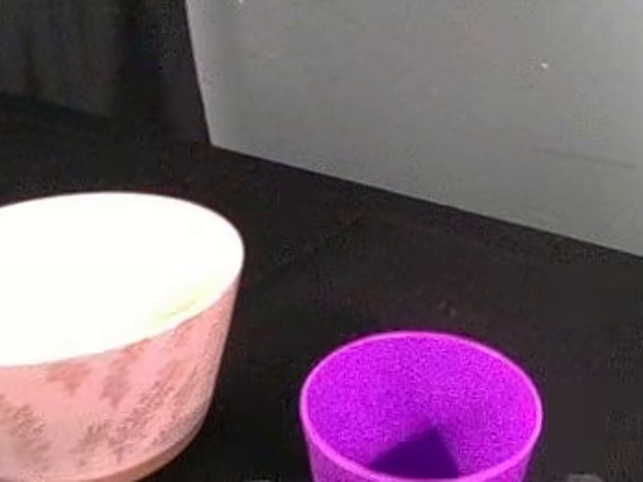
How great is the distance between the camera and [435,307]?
0.400 meters

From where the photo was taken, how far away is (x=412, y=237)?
1.540 feet

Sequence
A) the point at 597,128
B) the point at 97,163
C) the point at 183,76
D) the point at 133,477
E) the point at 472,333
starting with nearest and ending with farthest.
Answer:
1. the point at 133,477
2. the point at 472,333
3. the point at 97,163
4. the point at 597,128
5. the point at 183,76

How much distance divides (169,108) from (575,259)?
62.8cm

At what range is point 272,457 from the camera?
30.6 centimetres

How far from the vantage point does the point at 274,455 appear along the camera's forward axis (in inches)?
12.10

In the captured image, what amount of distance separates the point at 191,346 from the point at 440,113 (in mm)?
628

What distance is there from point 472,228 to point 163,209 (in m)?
0.222

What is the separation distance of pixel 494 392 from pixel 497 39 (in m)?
0.618

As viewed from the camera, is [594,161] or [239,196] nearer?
[239,196]

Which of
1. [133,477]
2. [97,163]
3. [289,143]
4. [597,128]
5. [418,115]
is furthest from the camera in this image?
[289,143]

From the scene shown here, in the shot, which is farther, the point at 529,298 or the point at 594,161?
the point at 594,161

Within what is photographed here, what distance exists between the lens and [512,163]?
31.51 inches

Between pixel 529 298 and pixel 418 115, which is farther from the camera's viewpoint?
pixel 418 115

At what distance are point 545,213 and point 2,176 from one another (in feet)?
1.786

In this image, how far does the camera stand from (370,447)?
0.231m

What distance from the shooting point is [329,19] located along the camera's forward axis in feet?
2.854

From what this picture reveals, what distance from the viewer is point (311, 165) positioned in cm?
97.6

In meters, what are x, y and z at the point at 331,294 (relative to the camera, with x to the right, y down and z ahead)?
(0.006, 0.030, 0.416)

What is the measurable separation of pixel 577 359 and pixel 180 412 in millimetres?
198

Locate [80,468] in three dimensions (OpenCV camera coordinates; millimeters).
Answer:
(-85, 80, 263)

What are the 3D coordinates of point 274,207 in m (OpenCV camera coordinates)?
(-0.033, -0.024, 0.519)

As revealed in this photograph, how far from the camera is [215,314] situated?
264 mm
